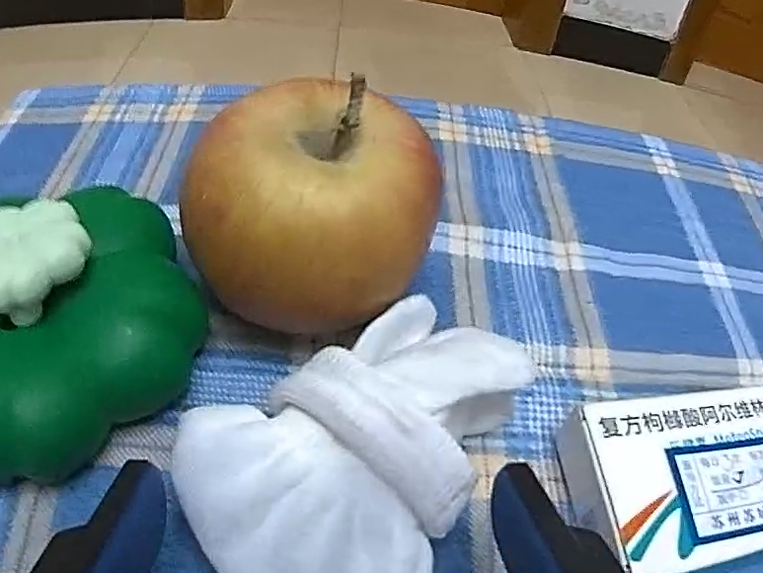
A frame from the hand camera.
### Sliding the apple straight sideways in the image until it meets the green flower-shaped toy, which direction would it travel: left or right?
left

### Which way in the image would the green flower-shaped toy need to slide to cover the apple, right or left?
right

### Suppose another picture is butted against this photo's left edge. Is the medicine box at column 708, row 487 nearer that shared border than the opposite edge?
no

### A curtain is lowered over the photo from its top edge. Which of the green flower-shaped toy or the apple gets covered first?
the apple

